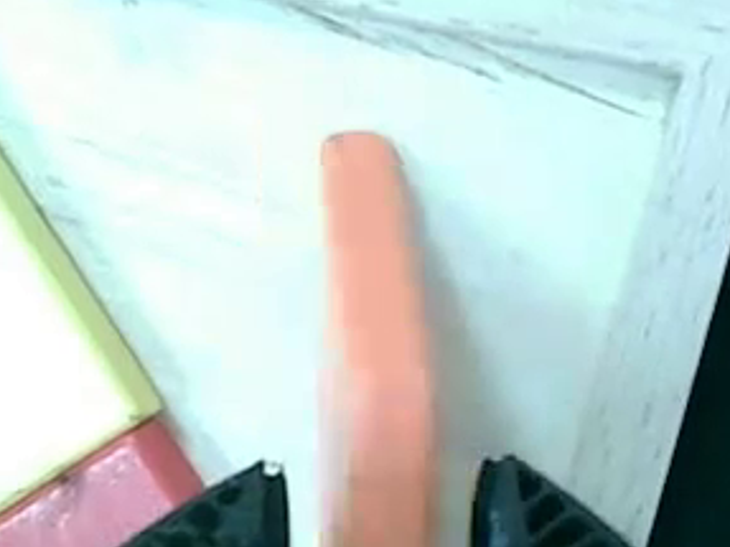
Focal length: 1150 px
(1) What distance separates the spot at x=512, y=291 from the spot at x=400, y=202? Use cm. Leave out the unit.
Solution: 1.7
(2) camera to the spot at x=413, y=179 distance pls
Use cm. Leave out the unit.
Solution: 13.9
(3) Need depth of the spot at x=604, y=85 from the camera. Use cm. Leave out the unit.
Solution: 13.4
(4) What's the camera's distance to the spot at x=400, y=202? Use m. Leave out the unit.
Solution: 0.135
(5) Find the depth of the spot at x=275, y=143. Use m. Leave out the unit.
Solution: 0.142
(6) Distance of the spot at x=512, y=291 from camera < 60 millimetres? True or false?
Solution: False.
